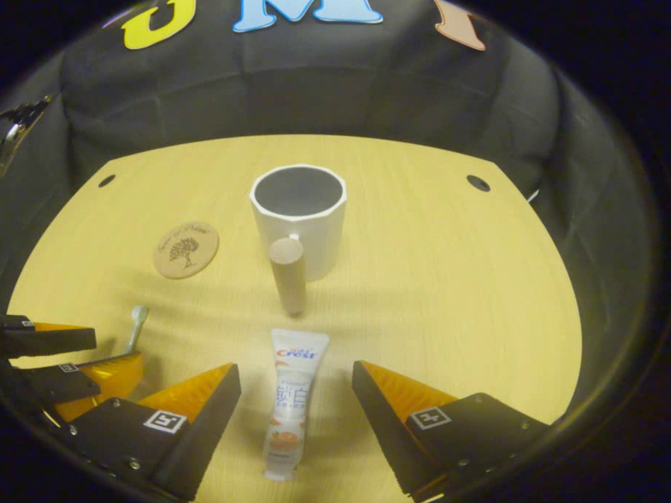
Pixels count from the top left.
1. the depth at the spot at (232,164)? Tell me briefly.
The spot at (232,164) sits 0.402 m from the camera.
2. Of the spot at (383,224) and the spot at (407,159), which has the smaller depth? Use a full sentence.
Between the spot at (383,224) and the spot at (407,159), the one that comes first in depth is the spot at (383,224).
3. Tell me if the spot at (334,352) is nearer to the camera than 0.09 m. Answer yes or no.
No
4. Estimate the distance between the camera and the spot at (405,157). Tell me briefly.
The depth of the spot at (405,157) is 0.453 m.
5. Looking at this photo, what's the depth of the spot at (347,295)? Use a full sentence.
By my estimate, the spot at (347,295) is 0.235 m from the camera.
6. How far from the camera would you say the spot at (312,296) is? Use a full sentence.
In camera coordinates, the spot at (312,296) has a depth of 0.230 m.
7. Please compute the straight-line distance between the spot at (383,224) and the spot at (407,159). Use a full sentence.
distance from the spot at (383,224) to the spot at (407,159) is roughly 0.240 m
